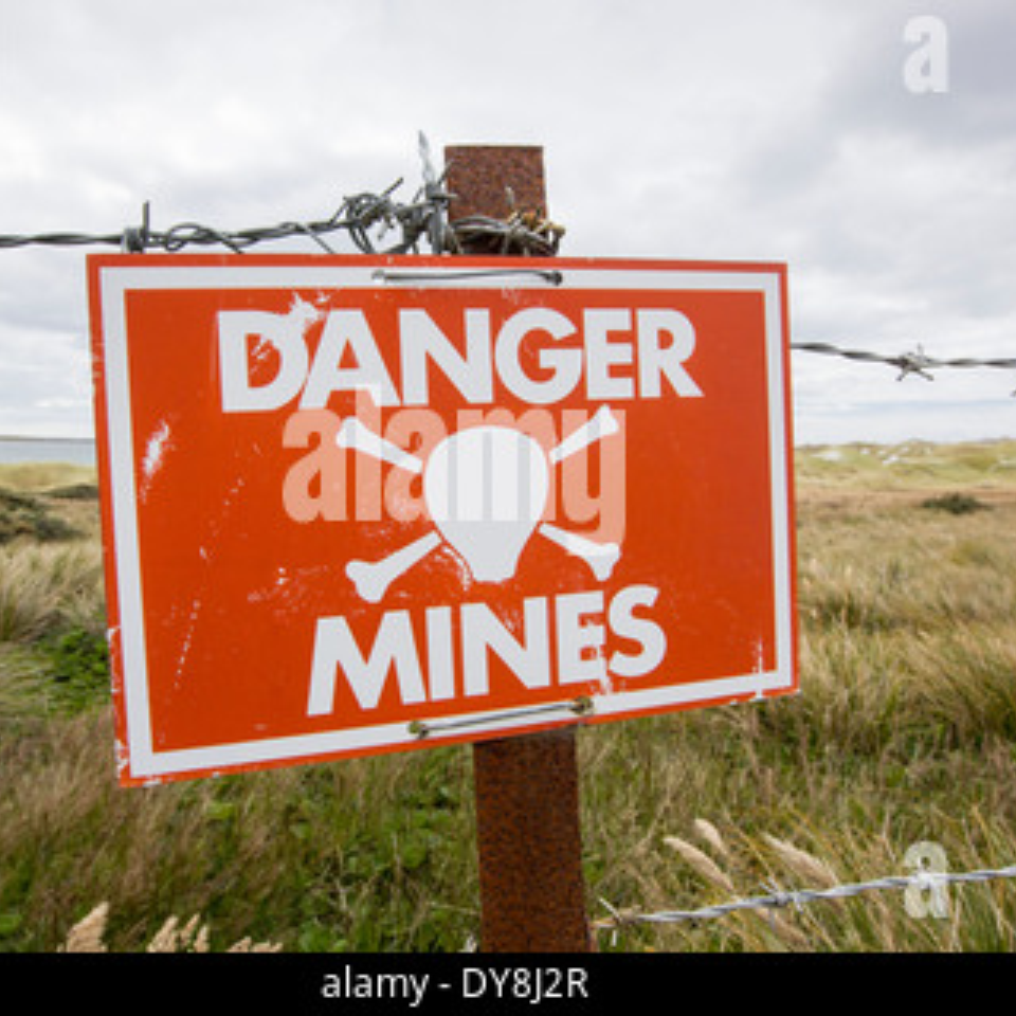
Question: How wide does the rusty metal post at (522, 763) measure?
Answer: about 4.6 cm

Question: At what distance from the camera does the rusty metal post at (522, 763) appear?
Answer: about 41.1 cm

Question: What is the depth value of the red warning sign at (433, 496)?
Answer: about 38.0 cm

